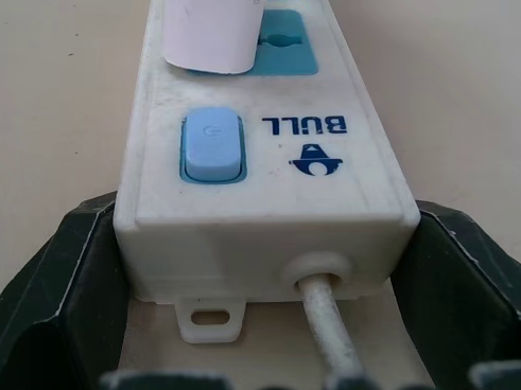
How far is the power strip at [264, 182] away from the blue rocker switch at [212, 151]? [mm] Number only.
12
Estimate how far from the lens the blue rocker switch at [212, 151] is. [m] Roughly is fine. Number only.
0.08
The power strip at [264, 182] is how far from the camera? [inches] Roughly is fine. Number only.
3
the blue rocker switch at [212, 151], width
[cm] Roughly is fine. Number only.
1
